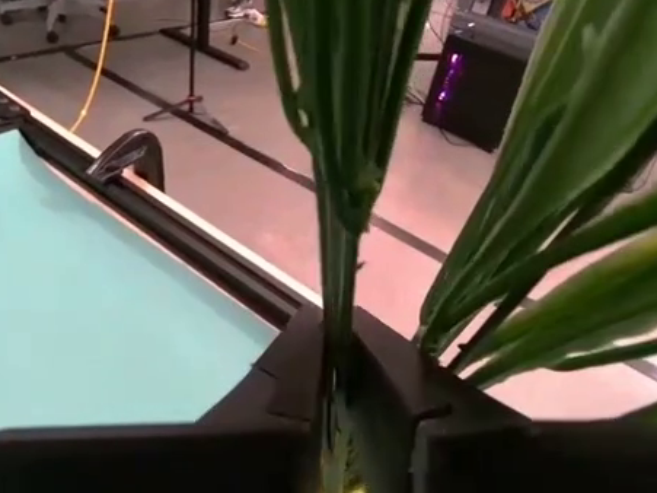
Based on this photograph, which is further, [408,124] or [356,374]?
[408,124]

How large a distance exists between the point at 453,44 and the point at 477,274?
9.032ft

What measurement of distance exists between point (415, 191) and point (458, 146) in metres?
0.63

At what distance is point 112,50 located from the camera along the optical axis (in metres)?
2.83

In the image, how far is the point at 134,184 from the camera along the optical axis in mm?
383

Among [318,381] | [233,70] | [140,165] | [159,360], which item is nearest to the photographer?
[318,381]

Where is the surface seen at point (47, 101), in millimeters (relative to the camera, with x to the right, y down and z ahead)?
(-1397, -720, 2237)

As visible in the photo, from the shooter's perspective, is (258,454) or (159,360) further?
(159,360)

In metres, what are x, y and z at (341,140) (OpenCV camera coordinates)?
(0.002, -0.018, 0.080)

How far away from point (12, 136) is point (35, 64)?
2.65 meters

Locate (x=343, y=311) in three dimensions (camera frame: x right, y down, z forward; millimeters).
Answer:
(3, 12, 91)

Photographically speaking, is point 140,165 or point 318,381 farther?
point 140,165

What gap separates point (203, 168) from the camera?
2.04 meters

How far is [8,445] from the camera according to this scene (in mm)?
33

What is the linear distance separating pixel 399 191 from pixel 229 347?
1.95m

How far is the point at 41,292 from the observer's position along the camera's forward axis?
0.30m

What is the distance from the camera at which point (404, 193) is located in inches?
85.66

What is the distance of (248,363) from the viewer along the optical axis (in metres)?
0.29

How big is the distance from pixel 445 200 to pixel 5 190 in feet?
6.57

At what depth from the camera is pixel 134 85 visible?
2520 millimetres

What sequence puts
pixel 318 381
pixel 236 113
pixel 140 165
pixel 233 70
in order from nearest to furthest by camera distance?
pixel 318 381 → pixel 140 165 → pixel 236 113 → pixel 233 70

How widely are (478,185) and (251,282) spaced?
2203 millimetres

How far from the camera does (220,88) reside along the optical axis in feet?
8.91
